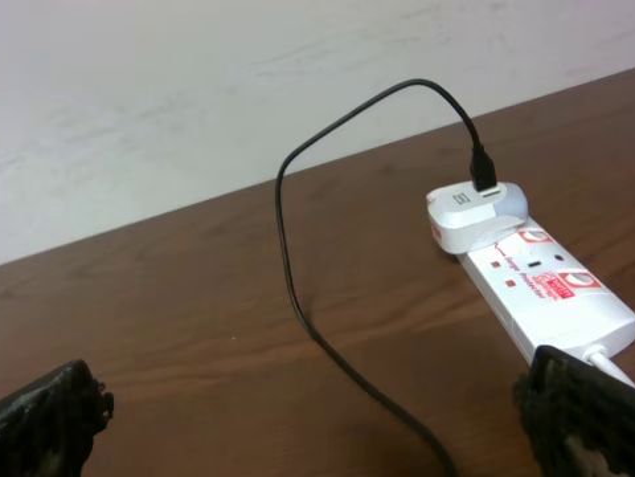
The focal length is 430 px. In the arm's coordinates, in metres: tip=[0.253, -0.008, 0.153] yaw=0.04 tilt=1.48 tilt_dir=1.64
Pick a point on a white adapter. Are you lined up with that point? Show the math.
White adapter: at (476, 215)
Going straight down, the gripper lands: below the picture
Error right in the picture: about 0.102 m
Error up in the picture: about 0.219 m
Picture right, in the arm's axes = (cos(yaw), sin(yaw)) = (cos(0.04), sin(0.04)) = (0.999, 0.040)
Picture up, in the arm's axes = (-sin(yaw), cos(yaw)) = (-0.040, 0.999)
Move = error right * picture right + error up * picture up = 0.102 * (0.999, 0.040) + 0.219 * (-0.040, 0.999) = (0.093, 0.223) m
New position = tip + move = (0.253, -0.008) + (0.093, 0.223) = (0.346, 0.215) m
Distance to move = sqrt(0.093^2 + 0.223^2) = 0.242 m
Lined up (within 0.02 m)? 0.242 >= 0.02, so no
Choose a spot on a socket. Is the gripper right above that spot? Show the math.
Socket: at (549, 284)
Going straight down, the gripper lands: below the picture
Error right in the picture: about 0.127 m
Error up in the picture: about 0.160 m
Picture right, in the arm's axes = (cos(yaw), sin(yaw)) = (cos(0.04), sin(0.04)) = (0.999, 0.040)
Picture up, in the arm's axes = (-sin(yaw), cos(yaw)) = (-0.040, 0.999)
Move = error right * picture right + error up * picture up = 0.127 * (0.999, 0.040) + 0.160 * (-0.040, 0.999) = (0.120, 0.165) m
New position = tip + move = (0.253, -0.008) + (0.120, 0.165) = (0.373, 0.157) m
Distance to move = sqrt(0.120^2 + 0.165^2) = 0.204 m
Lined up (within 0.02 m)? 0.204 >= 0.02, so no
